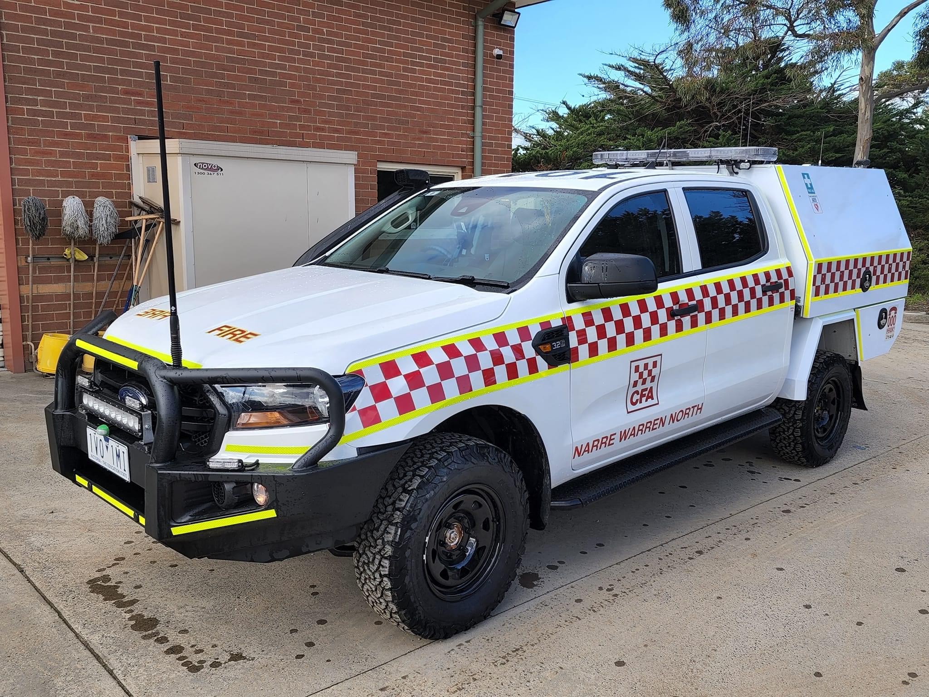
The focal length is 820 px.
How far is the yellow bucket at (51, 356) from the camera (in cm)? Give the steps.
Edge pixels: (57, 333), (41, 372)
True size ≈ 35.4 cm
Size in the image = √((57 - 41)² + (372 - 333)²) = 42 px
Depth = focal length × true size / size in the image = 820 × 35.4 / 42 = 691.1 cm
